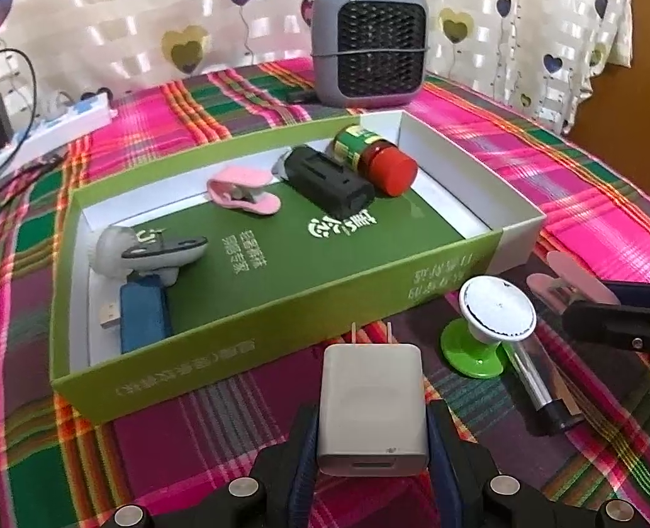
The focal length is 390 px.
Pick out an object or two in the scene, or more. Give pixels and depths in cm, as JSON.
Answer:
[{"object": "green box", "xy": [268, 325], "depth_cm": 14.2}, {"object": "white USB charger plug", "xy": [370, 408], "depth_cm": 10.6}]

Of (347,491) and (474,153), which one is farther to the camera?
(474,153)

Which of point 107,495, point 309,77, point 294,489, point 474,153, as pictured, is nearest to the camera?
point 294,489

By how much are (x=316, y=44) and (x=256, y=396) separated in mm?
311

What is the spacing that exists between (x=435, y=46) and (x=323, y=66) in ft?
1.492

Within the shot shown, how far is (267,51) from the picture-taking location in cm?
53.0

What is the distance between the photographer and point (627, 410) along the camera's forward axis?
0.437 ft

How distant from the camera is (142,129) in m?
0.357

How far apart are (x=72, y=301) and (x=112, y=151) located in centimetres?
21.7

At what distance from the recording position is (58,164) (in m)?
0.320

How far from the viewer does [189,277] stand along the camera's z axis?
0.635ft

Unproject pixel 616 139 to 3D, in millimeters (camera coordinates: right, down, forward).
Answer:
(747, -362, 773)

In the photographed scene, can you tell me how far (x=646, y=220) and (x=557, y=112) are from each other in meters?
0.721

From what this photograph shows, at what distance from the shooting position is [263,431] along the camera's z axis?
0.137 metres

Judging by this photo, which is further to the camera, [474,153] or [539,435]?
[474,153]

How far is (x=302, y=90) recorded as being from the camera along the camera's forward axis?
389 millimetres

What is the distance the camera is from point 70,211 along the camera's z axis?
7.56 inches

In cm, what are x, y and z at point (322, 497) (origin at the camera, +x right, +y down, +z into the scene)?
(-0.3, 8.1, 11.8)
